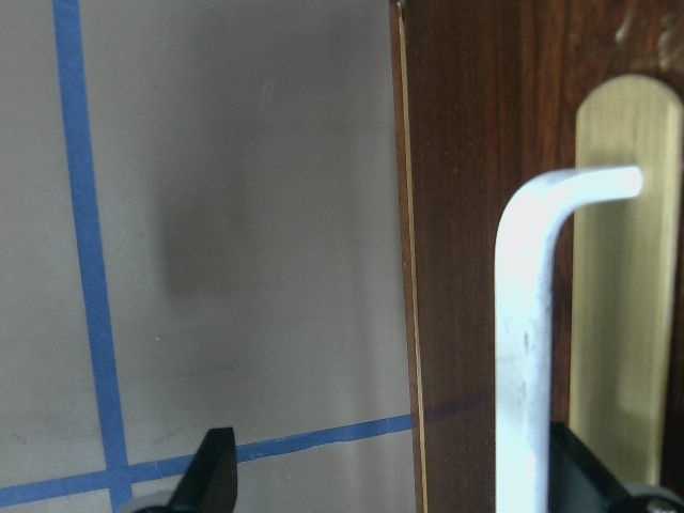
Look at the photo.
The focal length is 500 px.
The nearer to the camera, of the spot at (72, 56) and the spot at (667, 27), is the spot at (667, 27).
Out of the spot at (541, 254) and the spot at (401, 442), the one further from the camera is the spot at (401, 442).
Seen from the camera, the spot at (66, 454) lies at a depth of 24 centimetres.
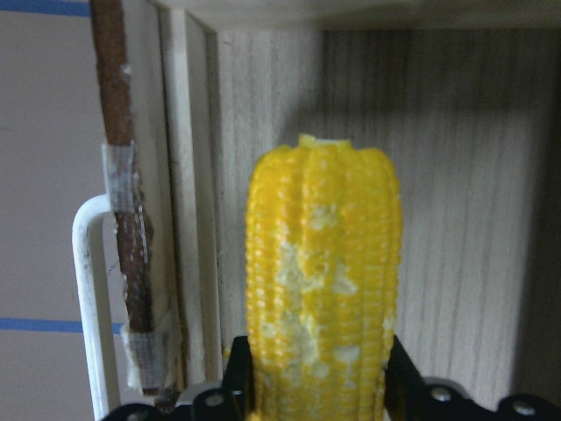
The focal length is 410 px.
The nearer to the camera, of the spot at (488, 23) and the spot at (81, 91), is the spot at (488, 23).
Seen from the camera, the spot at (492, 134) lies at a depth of 19 centimetres.
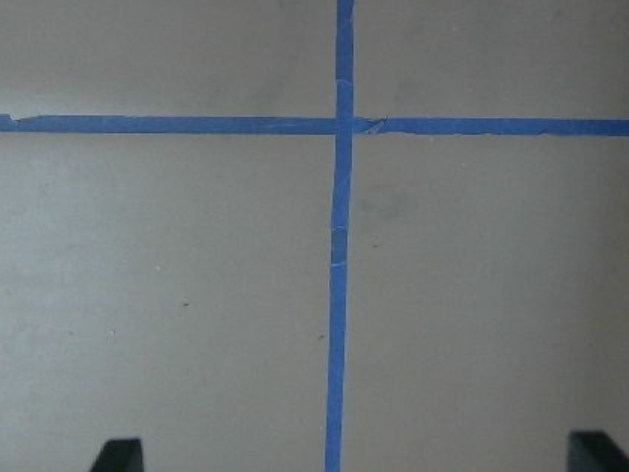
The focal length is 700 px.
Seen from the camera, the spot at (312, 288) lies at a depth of 45 centimetres.
